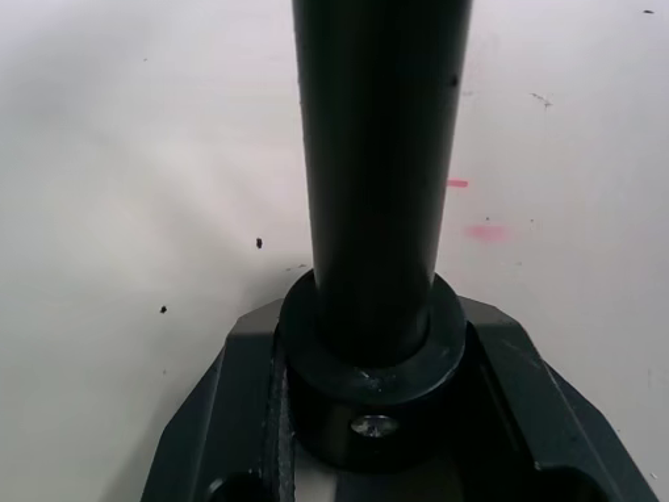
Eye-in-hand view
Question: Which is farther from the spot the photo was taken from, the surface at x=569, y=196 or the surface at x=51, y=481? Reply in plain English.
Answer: The surface at x=569, y=196 is the more distant one.

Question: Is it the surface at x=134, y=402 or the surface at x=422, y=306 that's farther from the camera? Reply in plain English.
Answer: Probably the surface at x=134, y=402.

